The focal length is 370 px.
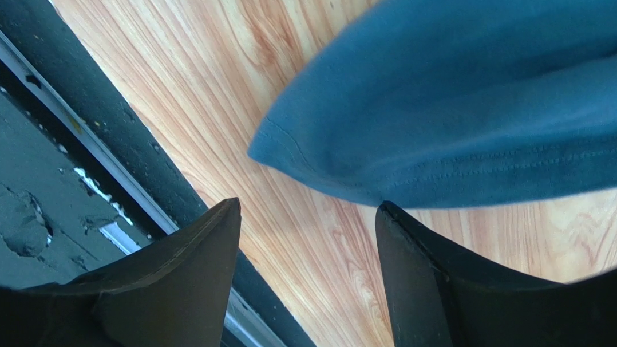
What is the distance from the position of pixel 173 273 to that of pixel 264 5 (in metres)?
0.086

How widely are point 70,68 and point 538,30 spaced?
17.6cm

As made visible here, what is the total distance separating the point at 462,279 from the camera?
0.232ft

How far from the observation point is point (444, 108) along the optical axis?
0.137 metres

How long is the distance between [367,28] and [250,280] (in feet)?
0.583

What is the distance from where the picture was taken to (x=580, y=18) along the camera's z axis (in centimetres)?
11.7

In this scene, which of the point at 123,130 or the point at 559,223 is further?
the point at 559,223

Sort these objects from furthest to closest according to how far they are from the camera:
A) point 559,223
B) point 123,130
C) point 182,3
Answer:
point 559,223 → point 123,130 → point 182,3

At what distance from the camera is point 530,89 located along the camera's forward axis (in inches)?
5.14

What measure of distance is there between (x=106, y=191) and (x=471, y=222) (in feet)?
0.593

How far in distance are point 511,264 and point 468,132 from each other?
0.390ft

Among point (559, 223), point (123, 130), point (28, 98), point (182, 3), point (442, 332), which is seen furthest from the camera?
point (559, 223)

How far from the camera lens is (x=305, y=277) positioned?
224 mm

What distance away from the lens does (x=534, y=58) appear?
127 mm

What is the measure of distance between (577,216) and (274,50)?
0.174 metres

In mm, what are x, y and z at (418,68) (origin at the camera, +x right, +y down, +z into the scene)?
(39, -37, 128)

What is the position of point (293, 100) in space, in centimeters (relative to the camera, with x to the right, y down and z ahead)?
(-0.6, -2.7, 13.5)

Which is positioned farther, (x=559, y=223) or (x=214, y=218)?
(x=559, y=223)

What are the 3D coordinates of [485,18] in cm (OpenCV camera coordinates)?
(5.7, -5.0, 11.7)

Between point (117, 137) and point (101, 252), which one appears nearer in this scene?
point (117, 137)

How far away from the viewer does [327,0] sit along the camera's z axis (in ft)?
0.380

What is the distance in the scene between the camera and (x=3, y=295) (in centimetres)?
4.0

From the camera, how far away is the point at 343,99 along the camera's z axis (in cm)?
13.4
